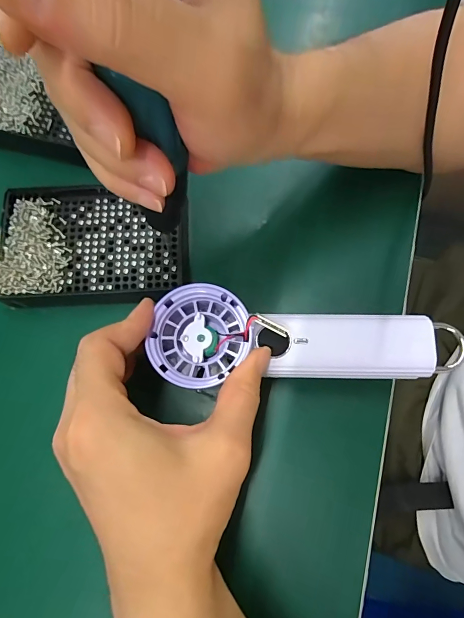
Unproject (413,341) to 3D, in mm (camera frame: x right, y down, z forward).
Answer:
(113, 21, 218)

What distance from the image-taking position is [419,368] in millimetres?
213

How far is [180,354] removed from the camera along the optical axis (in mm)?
220

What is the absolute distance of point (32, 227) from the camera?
286 mm

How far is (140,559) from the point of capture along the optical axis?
0.153 metres

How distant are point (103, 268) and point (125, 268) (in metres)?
0.016

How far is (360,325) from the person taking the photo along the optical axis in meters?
0.224

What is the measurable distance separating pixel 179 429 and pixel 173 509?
3.5 cm

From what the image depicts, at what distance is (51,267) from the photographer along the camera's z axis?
27.6 cm

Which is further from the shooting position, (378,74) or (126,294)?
(126,294)

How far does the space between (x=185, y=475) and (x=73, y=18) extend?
6.33 inches

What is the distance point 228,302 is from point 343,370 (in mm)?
83

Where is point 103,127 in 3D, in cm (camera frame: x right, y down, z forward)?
(-4.5, -6.3, 13.4)

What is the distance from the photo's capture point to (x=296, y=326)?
0.741ft

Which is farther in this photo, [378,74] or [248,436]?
[378,74]

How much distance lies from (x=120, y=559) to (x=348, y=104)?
0.815ft

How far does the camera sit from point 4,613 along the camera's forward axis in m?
0.330

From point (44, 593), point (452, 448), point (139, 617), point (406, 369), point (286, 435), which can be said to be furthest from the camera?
point (44, 593)

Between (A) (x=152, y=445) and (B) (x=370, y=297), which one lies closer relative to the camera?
(A) (x=152, y=445)

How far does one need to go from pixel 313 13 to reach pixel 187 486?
41.2cm

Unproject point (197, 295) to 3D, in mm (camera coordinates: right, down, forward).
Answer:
(-21, -8, 225)

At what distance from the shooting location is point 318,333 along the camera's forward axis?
223 mm

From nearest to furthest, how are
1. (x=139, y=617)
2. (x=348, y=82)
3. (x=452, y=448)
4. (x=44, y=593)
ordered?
(x=139, y=617) → (x=348, y=82) → (x=452, y=448) → (x=44, y=593)
